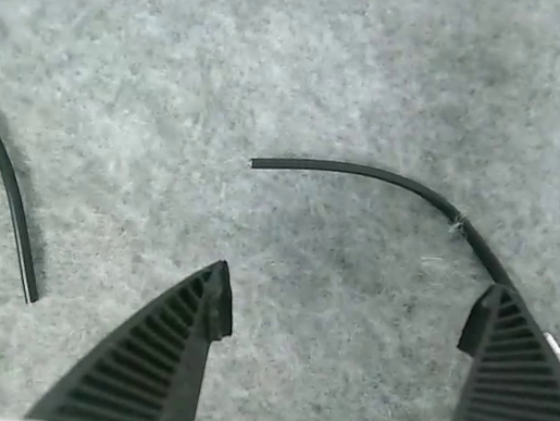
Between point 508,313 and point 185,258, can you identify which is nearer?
point 508,313

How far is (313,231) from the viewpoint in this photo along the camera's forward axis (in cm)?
16.9

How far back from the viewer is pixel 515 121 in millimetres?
181

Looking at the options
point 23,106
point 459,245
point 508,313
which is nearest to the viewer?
point 508,313

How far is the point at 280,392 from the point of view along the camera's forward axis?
0.167 meters

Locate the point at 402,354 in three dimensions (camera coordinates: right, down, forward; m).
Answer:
(0.043, 0.050, 0.174)

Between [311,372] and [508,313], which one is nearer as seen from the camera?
[508,313]

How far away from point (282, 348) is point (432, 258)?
0.203 feet

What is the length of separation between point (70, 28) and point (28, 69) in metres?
0.019

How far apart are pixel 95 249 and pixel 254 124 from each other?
0.220 ft

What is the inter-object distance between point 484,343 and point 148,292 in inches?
4.09

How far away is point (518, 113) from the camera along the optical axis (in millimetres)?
181

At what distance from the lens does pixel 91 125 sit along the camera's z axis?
159mm

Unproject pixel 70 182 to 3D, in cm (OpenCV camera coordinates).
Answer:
(-6.8, -0.9, 15.8)

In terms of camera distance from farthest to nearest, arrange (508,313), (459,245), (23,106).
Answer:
1. (459,245)
2. (23,106)
3. (508,313)

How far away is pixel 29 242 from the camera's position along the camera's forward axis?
0.513 feet

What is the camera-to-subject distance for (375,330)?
6.79 inches

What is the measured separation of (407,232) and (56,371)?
126 mm

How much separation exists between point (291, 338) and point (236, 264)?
3.2cm

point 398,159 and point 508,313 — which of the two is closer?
point 508,313

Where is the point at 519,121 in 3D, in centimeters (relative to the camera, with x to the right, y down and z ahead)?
(8.8, -3.3, 18.1)

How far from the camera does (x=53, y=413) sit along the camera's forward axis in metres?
0.078

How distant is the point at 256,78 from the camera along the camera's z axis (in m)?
0.167
